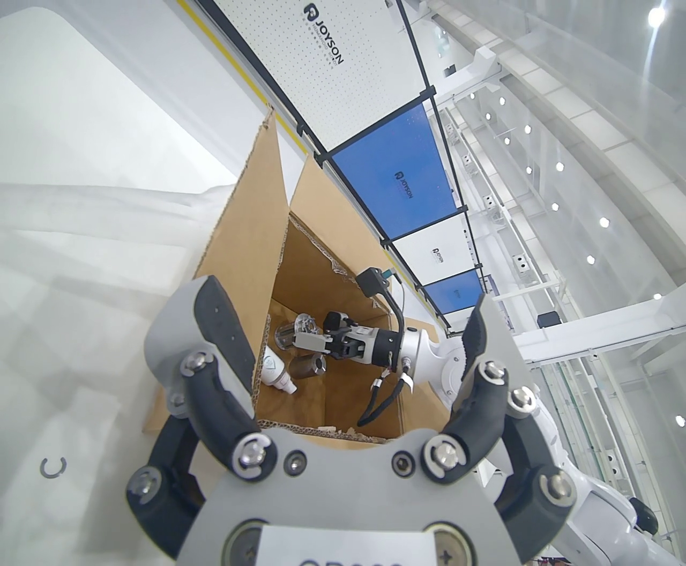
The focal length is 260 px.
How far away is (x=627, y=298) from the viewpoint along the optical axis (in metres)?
4.453

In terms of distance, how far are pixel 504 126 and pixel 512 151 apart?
0.658m

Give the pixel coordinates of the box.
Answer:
(252, 258)

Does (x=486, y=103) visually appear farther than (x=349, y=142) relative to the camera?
Yes

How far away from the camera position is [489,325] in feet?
0.337

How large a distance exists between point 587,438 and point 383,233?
21.215 feet

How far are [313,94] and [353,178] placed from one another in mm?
868

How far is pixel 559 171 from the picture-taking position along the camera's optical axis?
5.137 meters

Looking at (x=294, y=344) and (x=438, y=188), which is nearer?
(x=294, y=344)

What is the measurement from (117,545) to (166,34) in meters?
2.050

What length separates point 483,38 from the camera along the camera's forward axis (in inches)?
208.25

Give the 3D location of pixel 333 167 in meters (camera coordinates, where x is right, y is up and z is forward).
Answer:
(-0.160, 1.186, 2.591)

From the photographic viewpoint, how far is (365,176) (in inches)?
105.26

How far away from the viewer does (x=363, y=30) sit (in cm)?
168.2

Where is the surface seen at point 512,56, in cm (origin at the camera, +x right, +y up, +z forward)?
(346.3, 484.6, 502.8)

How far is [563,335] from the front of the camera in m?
4.655

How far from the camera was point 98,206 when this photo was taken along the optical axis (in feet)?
0.896

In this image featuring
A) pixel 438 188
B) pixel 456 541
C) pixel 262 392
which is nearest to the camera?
pixel 456 541

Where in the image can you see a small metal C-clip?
[52, 468]
